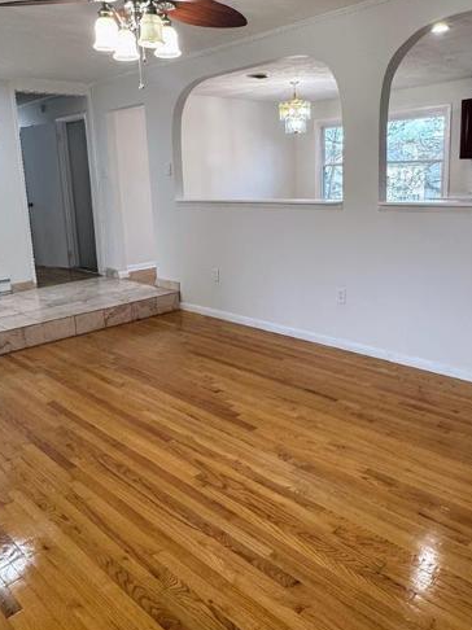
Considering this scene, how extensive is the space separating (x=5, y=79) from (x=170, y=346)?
11.4 ft

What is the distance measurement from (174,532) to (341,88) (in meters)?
2.95

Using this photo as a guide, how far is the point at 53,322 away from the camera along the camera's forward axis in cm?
445

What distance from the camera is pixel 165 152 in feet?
16.2

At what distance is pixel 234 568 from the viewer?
6.13 ft

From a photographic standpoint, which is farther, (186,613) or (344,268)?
(344,268)

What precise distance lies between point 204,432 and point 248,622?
122cm

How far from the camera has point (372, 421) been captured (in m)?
2.83

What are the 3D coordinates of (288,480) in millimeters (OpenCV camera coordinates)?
(240, 738, 2354)

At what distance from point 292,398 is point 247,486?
0.93 metres

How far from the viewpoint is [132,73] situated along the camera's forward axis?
5.03m

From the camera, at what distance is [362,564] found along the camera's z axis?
185 cm

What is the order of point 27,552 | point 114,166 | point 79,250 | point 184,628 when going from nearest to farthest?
point 184,628
point 27,552
point 114,166
point 79,250

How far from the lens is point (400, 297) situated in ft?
11.5

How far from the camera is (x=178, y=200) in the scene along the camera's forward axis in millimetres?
5015

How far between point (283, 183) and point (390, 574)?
7485 millimetres

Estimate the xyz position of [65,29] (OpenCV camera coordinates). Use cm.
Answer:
(-121, -203, 348)

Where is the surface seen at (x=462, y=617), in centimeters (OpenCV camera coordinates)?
(70, 93, 163)

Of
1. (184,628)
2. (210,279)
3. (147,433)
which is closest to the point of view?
(184,628)

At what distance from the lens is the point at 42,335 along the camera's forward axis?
4390 millimetres

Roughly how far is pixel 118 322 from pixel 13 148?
7.60ft

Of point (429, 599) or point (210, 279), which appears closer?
point (429, 599)

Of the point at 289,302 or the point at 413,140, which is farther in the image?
the point at 413,140
